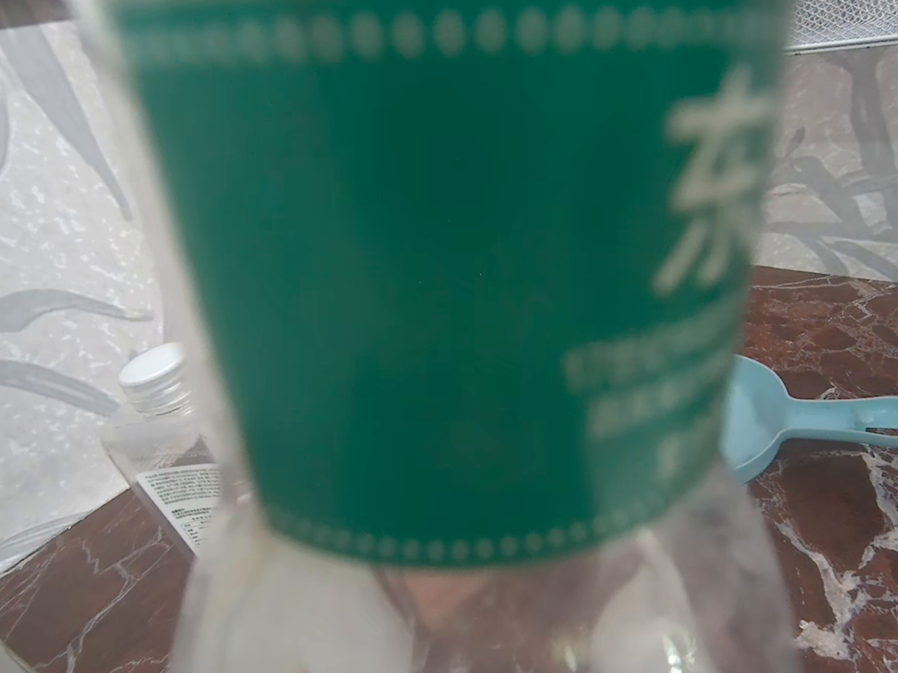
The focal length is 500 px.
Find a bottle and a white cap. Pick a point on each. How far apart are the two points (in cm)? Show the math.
Bottle: at (163, 458), depth: about 29.5 cm
White cap: at (153, 377), depth: about 27.7 cm
Gap across the image: about 4.5 cm
Depth gap = 29.5 - 27.7 = 1.8 cm
Distance = sqrt(gap across the image^2 + depth gap^2) = sqrt(4.5^2 + 1.8^2) = 4.8 cm
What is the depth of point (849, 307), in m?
0.481
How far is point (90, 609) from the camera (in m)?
0.368
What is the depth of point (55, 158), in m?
0.422
